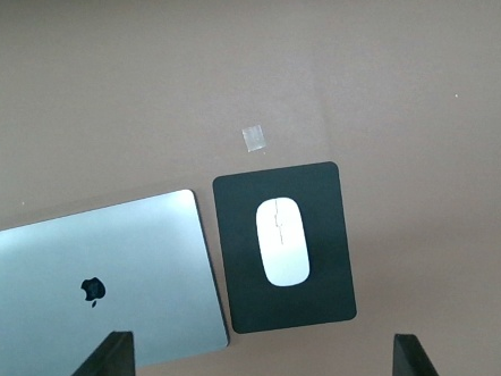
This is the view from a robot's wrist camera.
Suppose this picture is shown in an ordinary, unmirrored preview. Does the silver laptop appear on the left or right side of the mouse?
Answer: left
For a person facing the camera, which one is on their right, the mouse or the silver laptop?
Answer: the silver laptop
